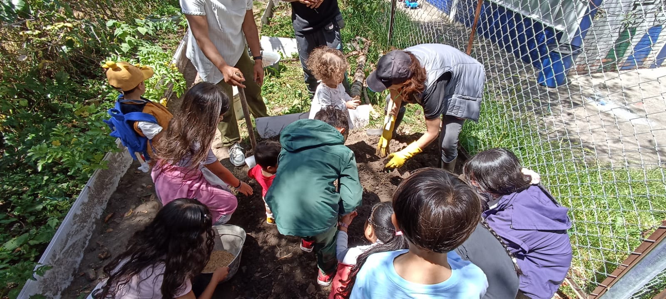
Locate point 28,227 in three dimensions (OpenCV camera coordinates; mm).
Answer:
(-2274, 582, 2496)

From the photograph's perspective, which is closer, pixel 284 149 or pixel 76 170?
pixel 284 149

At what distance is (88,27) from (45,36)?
20.3 inches

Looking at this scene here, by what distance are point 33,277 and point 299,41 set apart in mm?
2789

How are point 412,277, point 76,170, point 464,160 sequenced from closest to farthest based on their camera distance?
point 412,277, point 76,170, point 464,160

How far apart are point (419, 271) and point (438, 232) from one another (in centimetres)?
18

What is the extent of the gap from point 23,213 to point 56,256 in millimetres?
576

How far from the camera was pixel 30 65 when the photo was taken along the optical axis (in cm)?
347

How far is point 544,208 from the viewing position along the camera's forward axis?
1717 millimetres

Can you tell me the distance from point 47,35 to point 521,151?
5.17 m

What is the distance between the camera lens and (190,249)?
1.68 m

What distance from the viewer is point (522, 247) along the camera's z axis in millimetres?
1737

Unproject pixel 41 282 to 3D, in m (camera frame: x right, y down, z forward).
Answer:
(-1.83, 0.83, 2.10)

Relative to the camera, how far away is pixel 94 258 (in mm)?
2471

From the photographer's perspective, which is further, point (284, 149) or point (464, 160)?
point (464, 160)

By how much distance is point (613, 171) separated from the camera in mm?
2340

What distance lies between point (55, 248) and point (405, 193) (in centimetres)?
245

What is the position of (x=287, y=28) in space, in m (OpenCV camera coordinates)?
(-0.77, -2.06, 5.70)

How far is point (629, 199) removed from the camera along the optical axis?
2623 millimetres

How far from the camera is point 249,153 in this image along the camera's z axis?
3.36 metres

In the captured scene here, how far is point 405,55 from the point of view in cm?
220

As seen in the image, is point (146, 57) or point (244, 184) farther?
point (146, 57)

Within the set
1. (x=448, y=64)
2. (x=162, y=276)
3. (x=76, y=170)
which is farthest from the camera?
(x=76, y=170)
